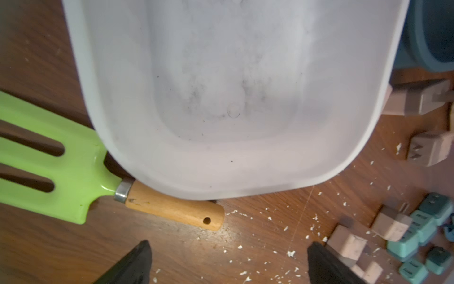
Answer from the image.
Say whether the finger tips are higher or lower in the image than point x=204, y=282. In the image, the finger tips appear higher than point x=204, y=282.
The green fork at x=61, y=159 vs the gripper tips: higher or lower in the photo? The green fork at x=61, y=159 is higher in the photo.
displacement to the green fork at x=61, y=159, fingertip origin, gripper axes 11.1 cm left, 3.4 cm up and 3.0 cm forward from the fingertips.
